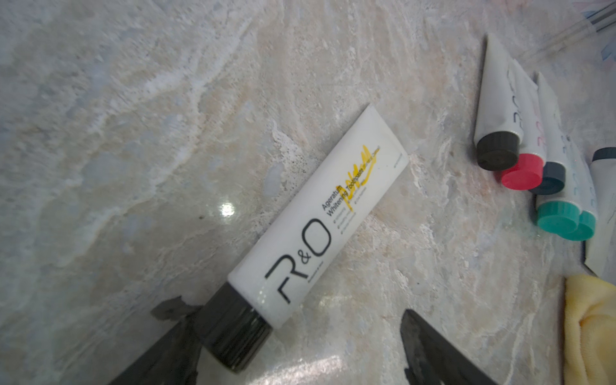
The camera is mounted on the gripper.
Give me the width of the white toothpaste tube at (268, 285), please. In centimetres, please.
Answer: approximately 3.9 cm
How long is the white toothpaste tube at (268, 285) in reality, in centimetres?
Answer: approximately 15.9 cm
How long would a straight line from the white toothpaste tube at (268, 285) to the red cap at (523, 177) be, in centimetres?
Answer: approximately 23.8 cm
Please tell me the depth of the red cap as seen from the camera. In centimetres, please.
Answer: approximately 19.3 cm
